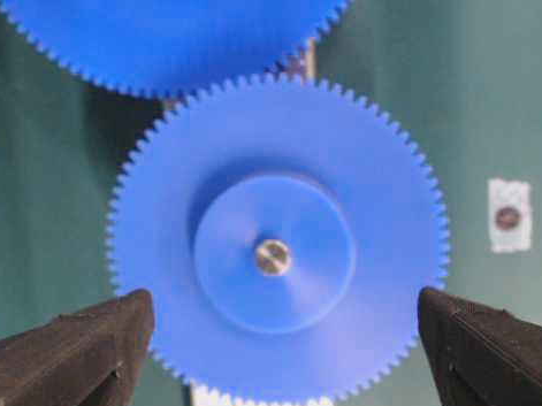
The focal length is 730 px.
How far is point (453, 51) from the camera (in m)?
0.314
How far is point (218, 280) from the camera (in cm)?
25.1
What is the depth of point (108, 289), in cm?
34.1
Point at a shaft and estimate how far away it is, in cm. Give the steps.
Location: (272, 254)
Edges: (273, 239), (273, 275)
Span in pixels = 275 - 239 = 36 px
Real span ~ 1.2 cm
Distance = focal length * real span / span in pixels = 730 * 1.2 / 36 = 24.3 cm
